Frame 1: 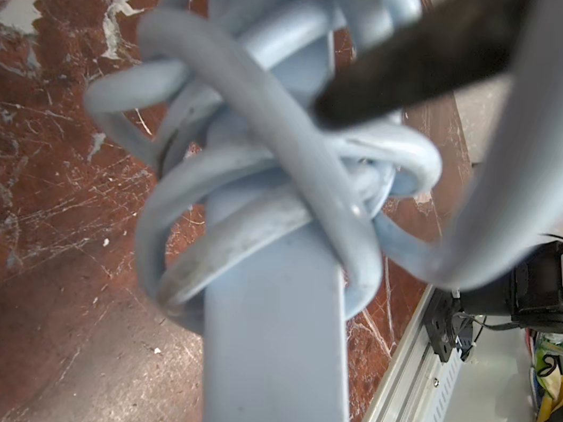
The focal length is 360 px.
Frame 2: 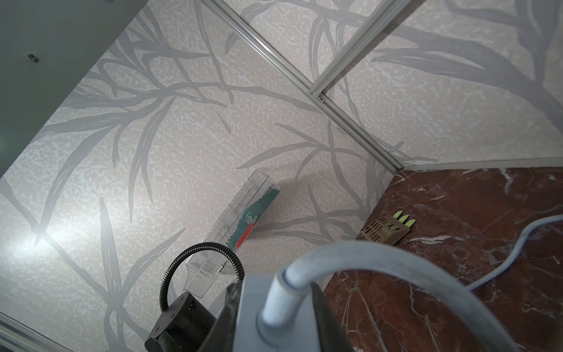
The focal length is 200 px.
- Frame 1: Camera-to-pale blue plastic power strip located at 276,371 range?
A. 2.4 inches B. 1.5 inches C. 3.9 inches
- A
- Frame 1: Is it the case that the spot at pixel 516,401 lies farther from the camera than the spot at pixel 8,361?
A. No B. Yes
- B
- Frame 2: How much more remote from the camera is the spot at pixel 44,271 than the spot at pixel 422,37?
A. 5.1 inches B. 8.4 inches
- B
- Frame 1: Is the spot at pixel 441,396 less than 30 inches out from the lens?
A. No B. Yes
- B
